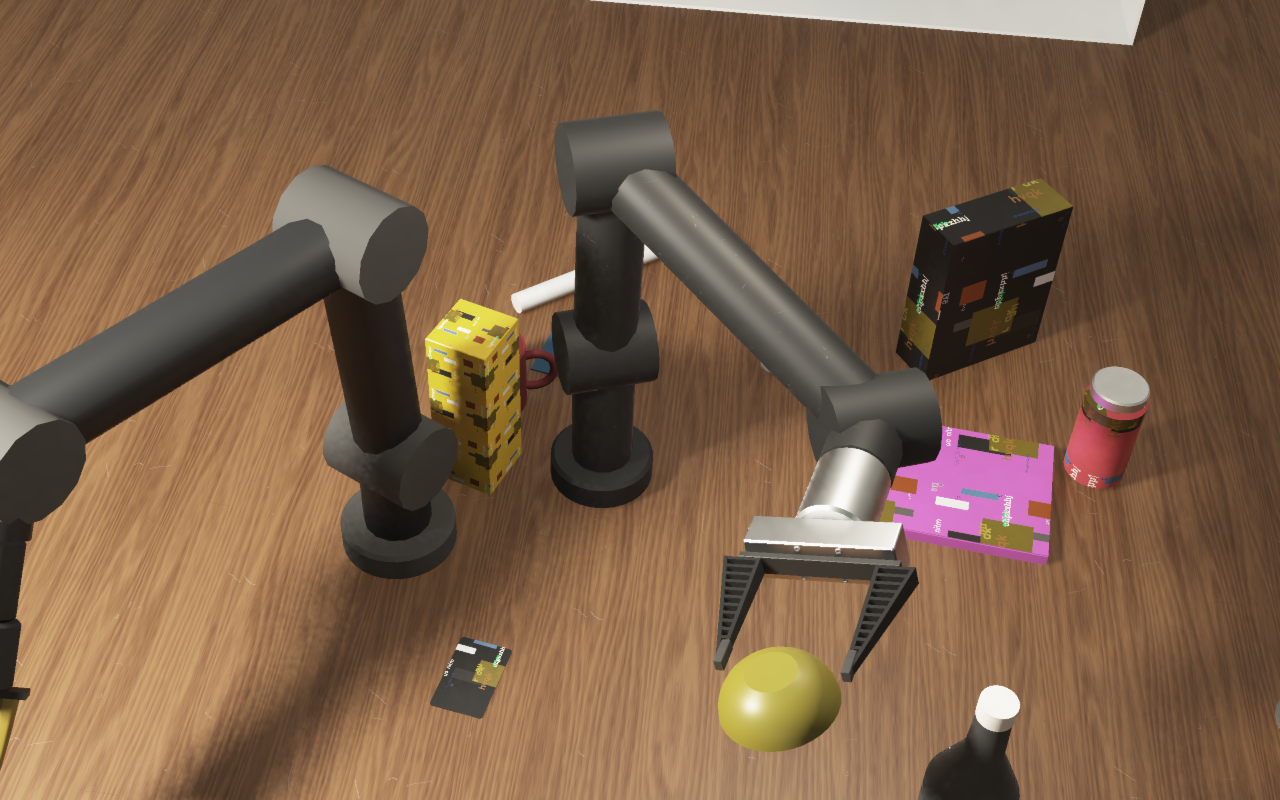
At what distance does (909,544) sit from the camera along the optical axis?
1701 millimetres

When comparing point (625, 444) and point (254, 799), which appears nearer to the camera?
point (254, 799)

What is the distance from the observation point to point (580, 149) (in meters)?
1.40

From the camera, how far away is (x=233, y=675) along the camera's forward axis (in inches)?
61.00

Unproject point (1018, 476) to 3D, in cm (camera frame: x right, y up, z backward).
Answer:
(41.8, -8.4, -176.0)

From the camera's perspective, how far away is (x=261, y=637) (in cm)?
158.3

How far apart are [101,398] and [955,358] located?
1018mm

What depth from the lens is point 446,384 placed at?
1.64m

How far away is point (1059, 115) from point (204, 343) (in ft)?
4.72

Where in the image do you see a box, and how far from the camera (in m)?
(982,277), 1.803 m

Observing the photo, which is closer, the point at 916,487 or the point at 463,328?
the point at 463,328

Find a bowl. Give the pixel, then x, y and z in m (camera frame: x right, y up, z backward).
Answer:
(778,699), at (0.099, -0.214, -1.141)

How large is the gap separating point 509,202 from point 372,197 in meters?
0.77

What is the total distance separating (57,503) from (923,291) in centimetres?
98.8

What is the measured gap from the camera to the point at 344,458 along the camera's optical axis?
61.54 inches

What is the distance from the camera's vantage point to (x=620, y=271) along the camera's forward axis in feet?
4.95

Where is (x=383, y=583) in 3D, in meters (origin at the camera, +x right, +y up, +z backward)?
(-0.264, -0.189, -1.638)

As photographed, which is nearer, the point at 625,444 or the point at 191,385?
the point at 625,444

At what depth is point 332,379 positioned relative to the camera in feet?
6.08
